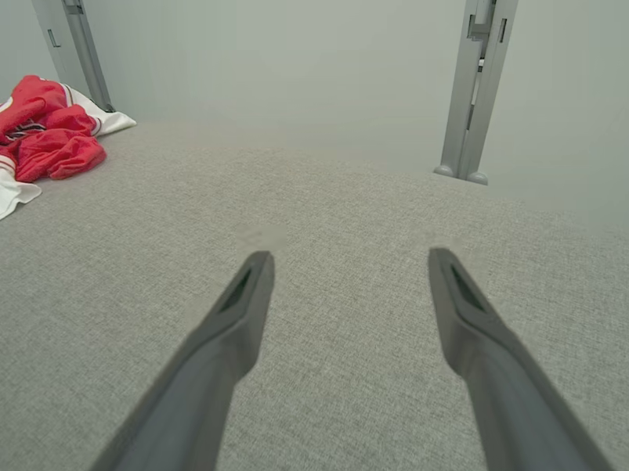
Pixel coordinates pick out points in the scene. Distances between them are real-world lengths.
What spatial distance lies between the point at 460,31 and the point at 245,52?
18.25 inches

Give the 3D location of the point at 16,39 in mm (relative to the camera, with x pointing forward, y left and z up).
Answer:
(785, 604, 398)

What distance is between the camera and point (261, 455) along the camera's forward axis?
18.2 cm

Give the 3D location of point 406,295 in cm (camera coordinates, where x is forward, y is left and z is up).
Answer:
(25.5, -6.1, -4.0)

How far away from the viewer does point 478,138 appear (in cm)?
69.7

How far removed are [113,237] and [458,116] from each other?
607 mm

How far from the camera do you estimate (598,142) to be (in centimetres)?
59.7

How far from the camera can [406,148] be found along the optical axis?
2.544ft

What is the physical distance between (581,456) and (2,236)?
426mm

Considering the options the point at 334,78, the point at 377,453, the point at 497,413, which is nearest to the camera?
the point at 497,413

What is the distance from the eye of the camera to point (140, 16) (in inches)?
37.57

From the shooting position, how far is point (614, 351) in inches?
8.40

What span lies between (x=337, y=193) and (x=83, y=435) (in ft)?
0.875

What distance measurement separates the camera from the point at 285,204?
0.358 m

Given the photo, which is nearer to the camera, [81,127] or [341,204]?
[341,204]

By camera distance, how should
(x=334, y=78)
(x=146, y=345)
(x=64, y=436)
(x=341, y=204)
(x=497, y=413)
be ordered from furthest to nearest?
(x=334, y=78)
(x=341, y=204)
(x=146, y=345)
(x=64, y=436)
(x=497, y=413)

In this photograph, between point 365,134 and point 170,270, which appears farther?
point 365,134

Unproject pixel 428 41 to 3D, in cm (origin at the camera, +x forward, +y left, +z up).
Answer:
(65.4, -19.9, 33.8)

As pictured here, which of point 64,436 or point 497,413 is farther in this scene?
point 64,436

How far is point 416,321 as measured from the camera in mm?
236

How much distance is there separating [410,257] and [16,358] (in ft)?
0.867

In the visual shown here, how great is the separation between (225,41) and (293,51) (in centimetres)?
17.8

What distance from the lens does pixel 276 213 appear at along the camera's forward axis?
1.135ft
